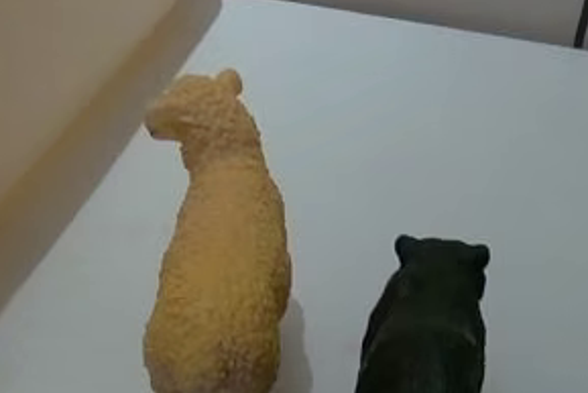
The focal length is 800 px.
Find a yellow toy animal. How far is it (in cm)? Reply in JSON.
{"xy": [228, 271], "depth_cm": 16.3}
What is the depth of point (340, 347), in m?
0.224
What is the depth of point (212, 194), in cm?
17.8
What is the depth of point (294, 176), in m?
0.280
